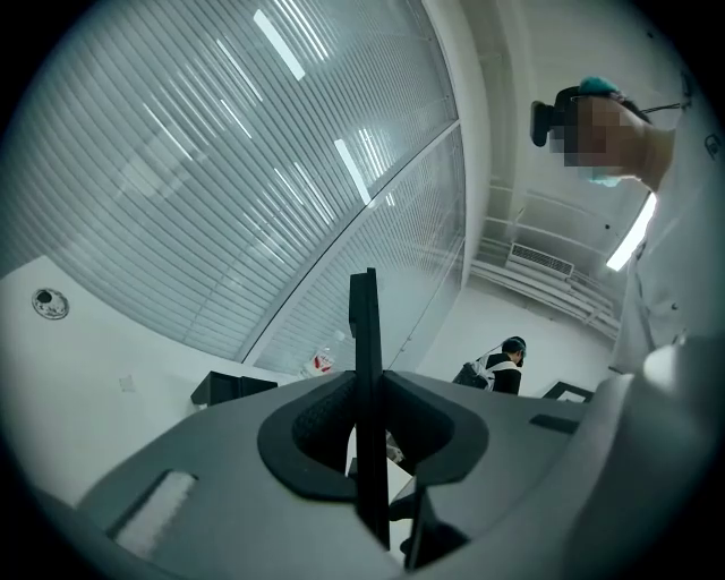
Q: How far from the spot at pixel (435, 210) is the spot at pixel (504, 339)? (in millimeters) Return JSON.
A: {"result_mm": 2304}
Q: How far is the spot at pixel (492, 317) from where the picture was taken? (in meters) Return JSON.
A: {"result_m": 2.248}
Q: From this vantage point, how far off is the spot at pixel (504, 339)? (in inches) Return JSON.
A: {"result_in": 80.0}
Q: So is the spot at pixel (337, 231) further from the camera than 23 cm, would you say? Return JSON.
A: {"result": true}
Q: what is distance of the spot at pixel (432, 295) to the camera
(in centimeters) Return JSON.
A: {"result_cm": 137.7}
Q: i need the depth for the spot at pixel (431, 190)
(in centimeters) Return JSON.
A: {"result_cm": 81.7}
